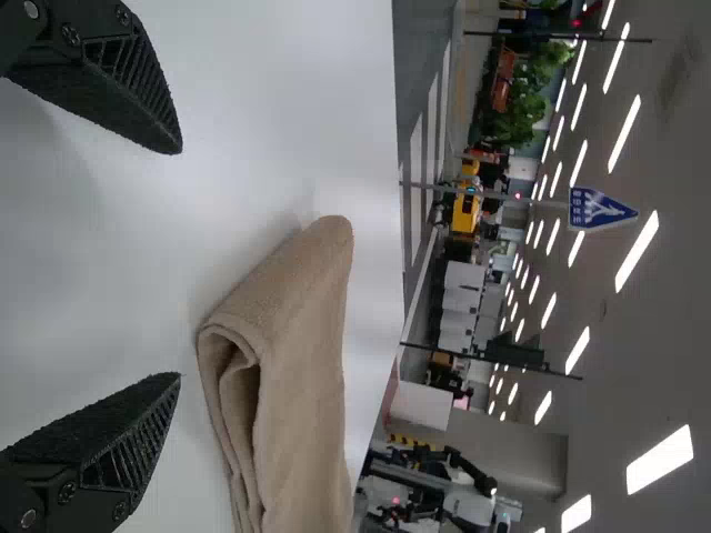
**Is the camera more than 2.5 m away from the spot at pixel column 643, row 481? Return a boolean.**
true

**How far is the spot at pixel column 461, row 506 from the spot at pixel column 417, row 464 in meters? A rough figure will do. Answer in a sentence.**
Between the spot at pixel column 461, row 506 and the spot at pixel column 417, row 464, the distance is 0.4 m.

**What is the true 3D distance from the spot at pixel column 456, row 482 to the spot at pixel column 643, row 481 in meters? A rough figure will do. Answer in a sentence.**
A straight line from the spot at pixel column 456, row 482 to the spot at pixel column 643, row 481 would be 2.0 m long.

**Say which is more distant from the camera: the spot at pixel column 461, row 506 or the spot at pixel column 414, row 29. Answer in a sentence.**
Of the spot at pixel column 461, row 506 and the spot at pixel column 414, row 29, the one with the larger depth is the spot at pixel column 414, row 29.

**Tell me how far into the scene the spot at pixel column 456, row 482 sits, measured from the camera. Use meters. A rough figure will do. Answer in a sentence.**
The depth of the spot at pixel column 456, row 482 is 3.2 m.

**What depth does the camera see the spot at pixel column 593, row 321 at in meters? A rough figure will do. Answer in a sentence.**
The spot at pixel column 593, row 321 lies at roughly 6.2 m from the camera.

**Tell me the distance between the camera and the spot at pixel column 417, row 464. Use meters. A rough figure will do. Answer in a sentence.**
The spot at pixel column 417, row 464 lies at roughly 3.3 m from the camera.

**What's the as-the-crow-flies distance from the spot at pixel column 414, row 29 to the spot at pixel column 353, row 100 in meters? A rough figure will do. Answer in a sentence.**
The spot at pixel column 414, row 29 and the spot at pixel column 353, row 100 are 4.2 m apart.

